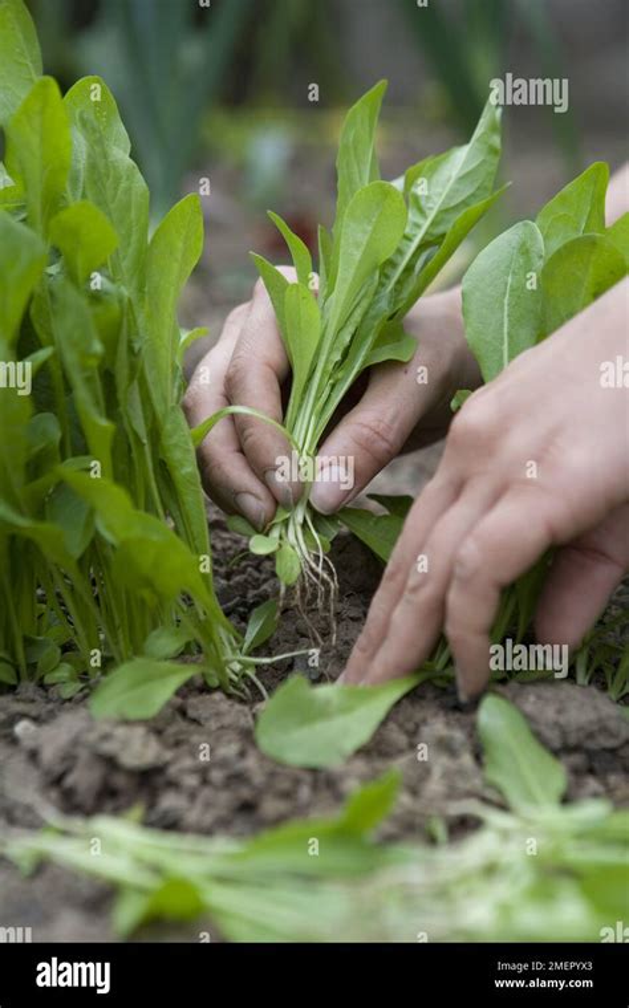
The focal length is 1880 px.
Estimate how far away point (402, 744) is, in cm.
52.2
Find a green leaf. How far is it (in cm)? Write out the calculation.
Position in the image: (169, 287)
Opposite edges: (155, 403), (185, 196)
Size in pixels = √((185 − 155)² + (403 − 196)²) = 209 px
Actual size ≈ 6.2 cm
Depth = focal length × actual size ÷ size in pixels = 1880 × 6.2 ÷ 209 = 55.8 cm
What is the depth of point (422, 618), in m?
0.52
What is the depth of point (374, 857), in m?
0.46
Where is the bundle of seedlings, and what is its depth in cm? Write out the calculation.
Position in the image: (358, 304)
Opposite edges: (279, 578), (490, 105)
Size in pixels = √((490 − 279)² + (578 − 105)²) = 518 px
Actual size ≈ 16.4 cm
Depth = focal length × actual size ÷ size in pixels = 1880 × 16.4 ÷ 518 = 59.5 cm
